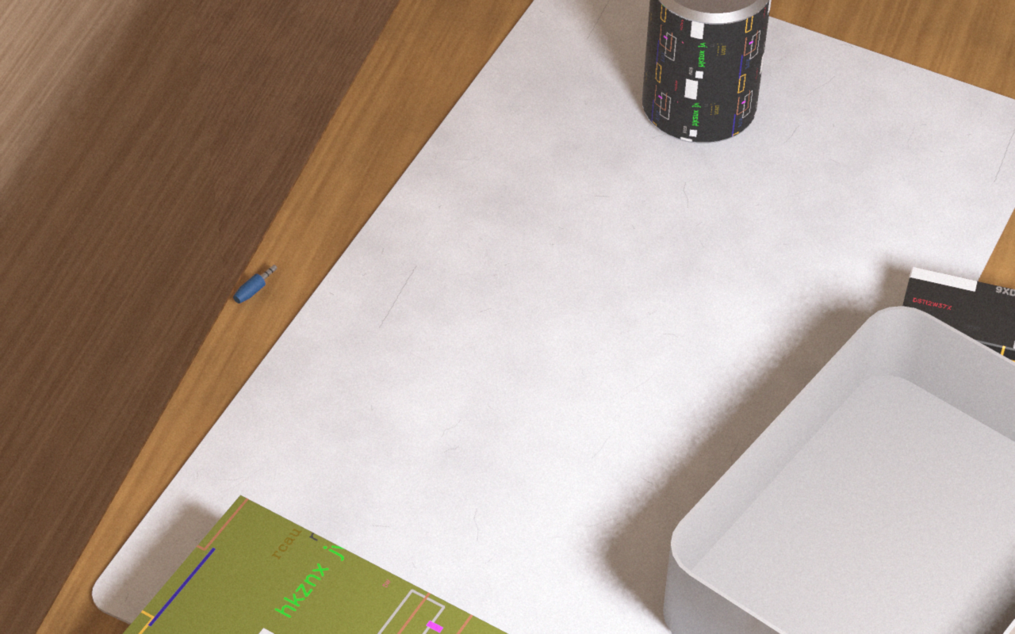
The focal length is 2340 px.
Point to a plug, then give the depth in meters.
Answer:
(252,285), 1.393 meters

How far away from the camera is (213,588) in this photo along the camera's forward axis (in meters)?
1.223

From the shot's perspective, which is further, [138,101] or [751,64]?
[138,101]

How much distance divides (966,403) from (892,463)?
0.193ft

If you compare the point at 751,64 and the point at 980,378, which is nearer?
the point at 980,378

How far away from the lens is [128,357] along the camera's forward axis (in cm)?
209.6

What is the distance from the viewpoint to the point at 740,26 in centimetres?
140.9

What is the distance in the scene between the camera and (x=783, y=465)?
4.294 feet

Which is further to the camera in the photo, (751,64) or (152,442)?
(751,64)

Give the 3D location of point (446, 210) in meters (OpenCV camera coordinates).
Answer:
(-0.038, -0.066, 1.444)

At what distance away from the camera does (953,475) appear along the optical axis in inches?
51.63

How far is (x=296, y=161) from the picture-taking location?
2578 mm

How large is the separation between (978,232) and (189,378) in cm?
49.0

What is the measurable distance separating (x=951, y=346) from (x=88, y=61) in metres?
0.814

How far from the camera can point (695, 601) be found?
120.6 centimetres

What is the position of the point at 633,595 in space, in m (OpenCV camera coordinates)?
(0.068, 0.150, 1.260)

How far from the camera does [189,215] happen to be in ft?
7.049

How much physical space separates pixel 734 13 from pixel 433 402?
299mm
